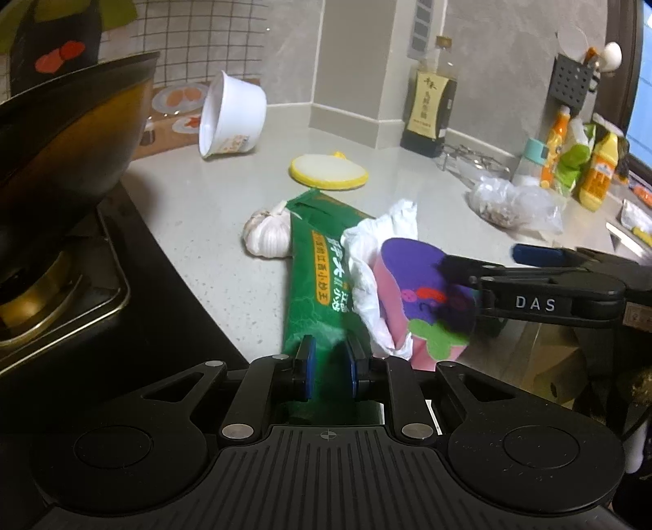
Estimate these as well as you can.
The purple-and-pink sponge at (416, 285) — depth?
Answer:
around 18.8 centimeters
Which sits closer to the camera, the long green wrapper at (322, 277) or the pale counter at (196, 212), in this frame?
Answer:
the long green wrapper
How far apart are pixel (393, 427) and the plastic bag at (514, 204) in real space, point to point?
Answer:
around 38.6 centimeters
Please give distance of the tipped white bowl at (232, 118) from the purple-and-pink sponge at (416, 285).
Answer:
around 35.1 centimeters
Depth check: is pixel (267, 285) in front of the dark bottle at (428, 106) from the camera's point of view?
Answer:
yep
Taking 70 centimeters as the threshold, is pixel (377, 106) beyond it from the camera?
Answer:
nope
